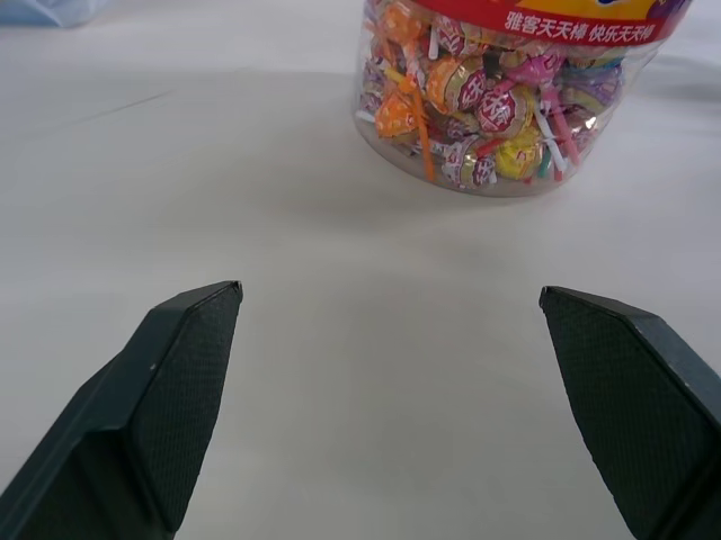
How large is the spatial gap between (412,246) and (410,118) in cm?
5.7

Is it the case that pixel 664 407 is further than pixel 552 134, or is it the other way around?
pixel 552 134

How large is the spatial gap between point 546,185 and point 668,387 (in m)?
0.167

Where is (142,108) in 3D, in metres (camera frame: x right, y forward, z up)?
(-0.112, 0.226, 0.083)

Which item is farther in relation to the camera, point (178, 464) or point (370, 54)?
point (370, 54)

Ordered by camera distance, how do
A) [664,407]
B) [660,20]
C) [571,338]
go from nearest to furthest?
1. [664,407]
2. [571,338]
3. [660,20]

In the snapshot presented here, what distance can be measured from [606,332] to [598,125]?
15.4cm

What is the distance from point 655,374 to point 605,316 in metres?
0.016

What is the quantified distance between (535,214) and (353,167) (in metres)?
0.090

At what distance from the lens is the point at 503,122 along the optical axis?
0.594 feet

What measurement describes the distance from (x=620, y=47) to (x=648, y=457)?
15.2cm

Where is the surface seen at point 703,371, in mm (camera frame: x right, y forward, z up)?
(50, 64, -15)

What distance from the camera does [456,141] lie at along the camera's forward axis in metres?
0.192

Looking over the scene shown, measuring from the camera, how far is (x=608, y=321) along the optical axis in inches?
3.05

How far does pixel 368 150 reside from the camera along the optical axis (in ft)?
0.738

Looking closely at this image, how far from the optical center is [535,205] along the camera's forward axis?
21.5 centimetres

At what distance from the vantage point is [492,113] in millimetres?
179

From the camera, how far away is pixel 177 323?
2.76 inches

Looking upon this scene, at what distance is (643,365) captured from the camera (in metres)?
0.067

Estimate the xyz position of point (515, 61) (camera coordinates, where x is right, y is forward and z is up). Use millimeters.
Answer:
(57, 163, 78)

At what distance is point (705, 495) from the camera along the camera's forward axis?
62mm

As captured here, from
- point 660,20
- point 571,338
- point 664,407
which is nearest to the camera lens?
point 664,407

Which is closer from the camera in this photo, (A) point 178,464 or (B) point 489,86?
(A) point 178,464
